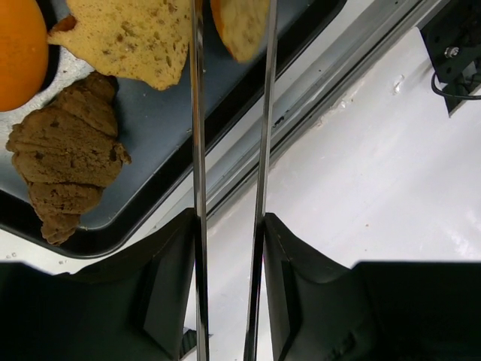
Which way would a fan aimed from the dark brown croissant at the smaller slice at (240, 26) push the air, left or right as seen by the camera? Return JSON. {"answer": "right"}
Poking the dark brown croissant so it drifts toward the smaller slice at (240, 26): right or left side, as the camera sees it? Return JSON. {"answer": "left"}
